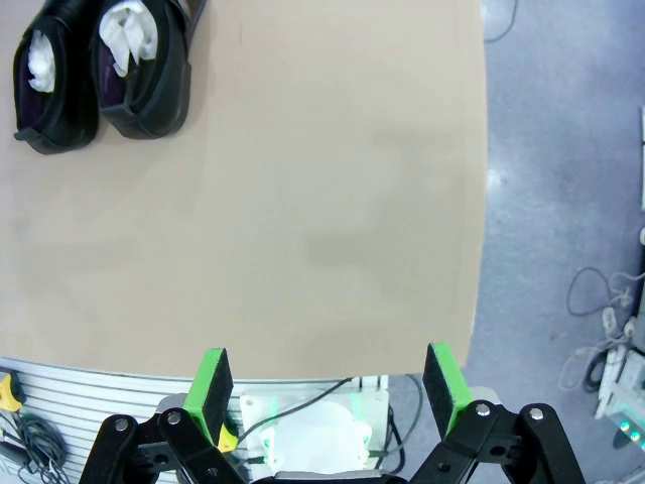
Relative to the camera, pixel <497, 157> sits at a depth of 124.4 cm.
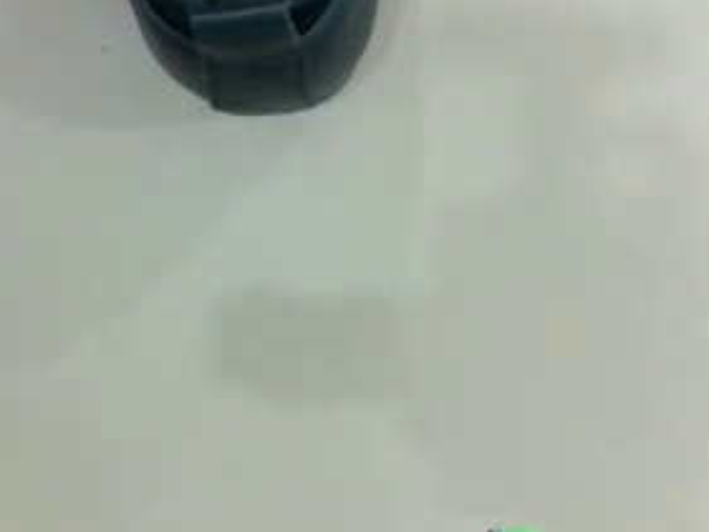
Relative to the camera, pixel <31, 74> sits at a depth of 30.5 cm.
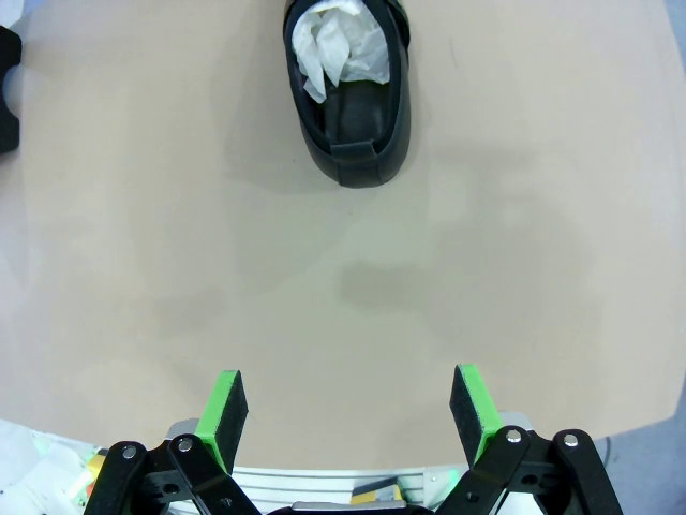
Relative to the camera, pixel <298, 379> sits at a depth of 34.6 cm.
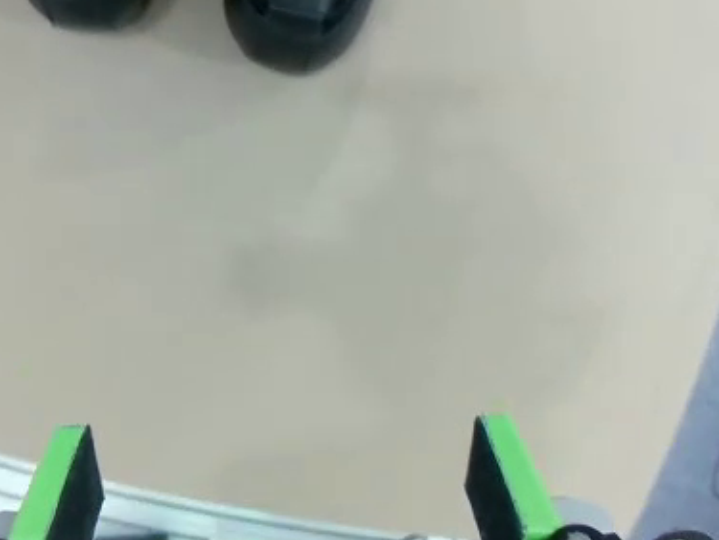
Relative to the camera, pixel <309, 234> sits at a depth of 40.1 cm.
